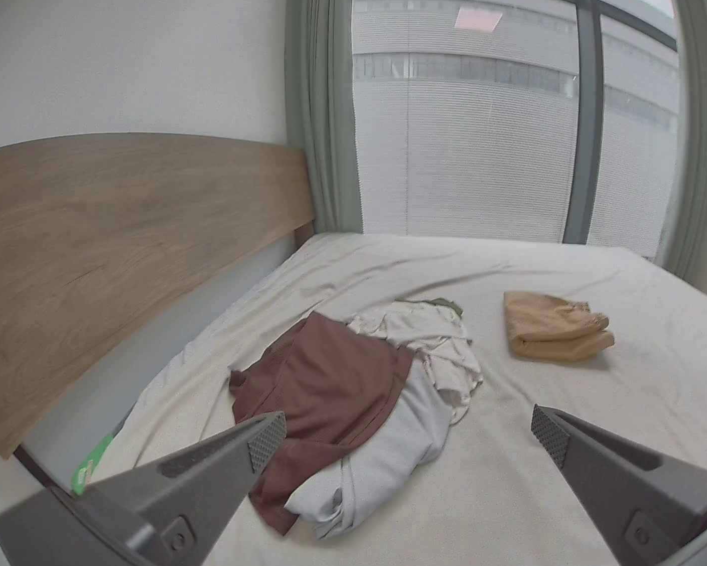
[INFO] the surface at (202, 185) depth value: 66.5 cm
[INFO] nearer of the surface at (319, 464) and the surface at (430, 124): the surface at (319, 464)
[INFO] distance the surface at (221, 148) to the surface at (427, 329): 78.6 cm
